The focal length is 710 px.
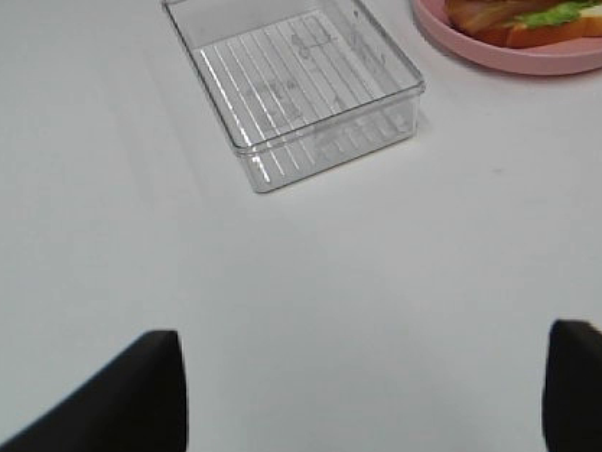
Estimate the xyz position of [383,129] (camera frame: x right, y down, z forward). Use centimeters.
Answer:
(5.6, -6.6, 47.8)

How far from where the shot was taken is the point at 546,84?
510 mm

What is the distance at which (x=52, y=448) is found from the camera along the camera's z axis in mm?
85

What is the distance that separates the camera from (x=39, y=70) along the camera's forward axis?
590mm

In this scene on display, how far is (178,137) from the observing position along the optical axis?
0.522 meters

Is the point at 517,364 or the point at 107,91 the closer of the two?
the point at 517,364

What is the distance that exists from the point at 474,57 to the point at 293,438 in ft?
1.000

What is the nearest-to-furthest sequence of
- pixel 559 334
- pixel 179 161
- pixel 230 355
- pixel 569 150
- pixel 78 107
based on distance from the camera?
pixel 559 334
pixel 230 355
pixel 569 150
pixel 179 161
pixel 78 107

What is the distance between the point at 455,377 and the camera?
381 millimetres

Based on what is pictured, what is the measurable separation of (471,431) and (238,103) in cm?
29.5

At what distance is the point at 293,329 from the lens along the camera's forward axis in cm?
41.3

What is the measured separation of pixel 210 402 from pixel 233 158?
7.08 inches

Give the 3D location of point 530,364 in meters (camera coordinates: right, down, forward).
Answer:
(0.123, 0.074, 0.380)

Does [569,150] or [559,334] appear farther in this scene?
[569,150]

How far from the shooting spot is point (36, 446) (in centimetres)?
8.6

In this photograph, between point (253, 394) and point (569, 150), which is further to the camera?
point (569, 150)

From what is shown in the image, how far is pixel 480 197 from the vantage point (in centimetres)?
45.4

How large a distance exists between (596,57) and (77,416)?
0.484 metres

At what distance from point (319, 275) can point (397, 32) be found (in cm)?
24.0

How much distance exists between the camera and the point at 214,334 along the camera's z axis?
418 millimetres

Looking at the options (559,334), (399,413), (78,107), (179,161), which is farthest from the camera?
(78,107)

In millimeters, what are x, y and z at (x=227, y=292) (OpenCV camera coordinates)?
(-44, 40, 435)

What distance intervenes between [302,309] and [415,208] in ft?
0.330
